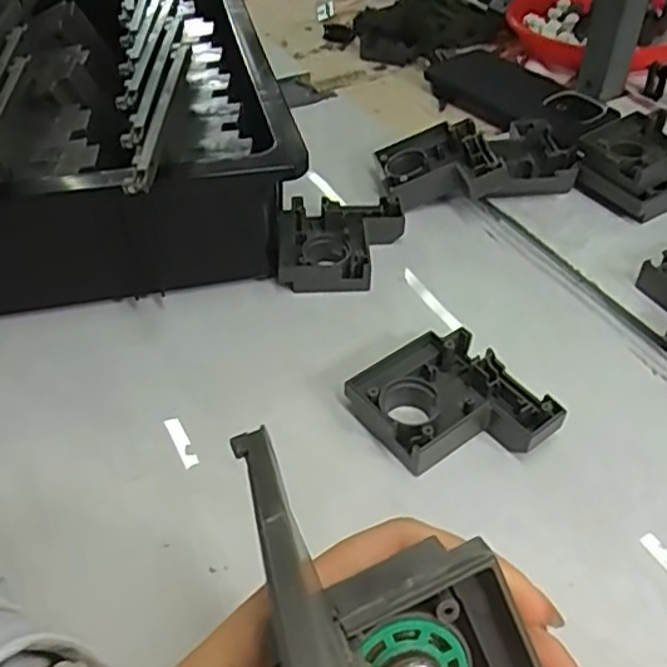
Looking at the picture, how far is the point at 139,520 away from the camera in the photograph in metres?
0.32

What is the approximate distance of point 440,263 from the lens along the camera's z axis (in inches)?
18.30

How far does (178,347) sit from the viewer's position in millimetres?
405

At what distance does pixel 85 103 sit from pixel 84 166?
0.224ft

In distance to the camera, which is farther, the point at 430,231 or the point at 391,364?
the point at 430,231

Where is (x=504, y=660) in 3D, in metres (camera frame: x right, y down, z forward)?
(0.043, 0.081, 0.176)

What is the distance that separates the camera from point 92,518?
0.32m

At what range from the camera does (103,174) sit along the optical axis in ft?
1.18

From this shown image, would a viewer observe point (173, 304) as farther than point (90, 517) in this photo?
Yes

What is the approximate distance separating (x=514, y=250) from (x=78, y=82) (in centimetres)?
29.9

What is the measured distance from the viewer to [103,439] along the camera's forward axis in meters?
0.36

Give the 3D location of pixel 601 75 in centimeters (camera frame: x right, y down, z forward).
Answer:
(23.3, -22.4, 61.1)

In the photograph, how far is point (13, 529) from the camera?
0.32m

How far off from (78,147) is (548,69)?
0.49m

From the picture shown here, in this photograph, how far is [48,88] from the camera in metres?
0.42

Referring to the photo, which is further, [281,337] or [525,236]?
[525,236]

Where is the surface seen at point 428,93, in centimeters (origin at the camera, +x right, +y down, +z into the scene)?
(8.9, -22.6, 66.0)

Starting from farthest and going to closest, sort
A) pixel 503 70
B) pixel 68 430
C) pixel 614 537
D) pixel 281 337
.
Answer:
pixel 503 70, pixel 281 337, pixel 68 430, pixel 614 537

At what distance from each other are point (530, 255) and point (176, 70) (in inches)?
9.94

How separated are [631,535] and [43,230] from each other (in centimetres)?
33.2

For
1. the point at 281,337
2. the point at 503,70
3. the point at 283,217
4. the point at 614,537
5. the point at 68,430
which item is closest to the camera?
the point at 614,537

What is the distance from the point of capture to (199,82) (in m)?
0.47

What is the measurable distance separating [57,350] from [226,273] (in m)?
0.11
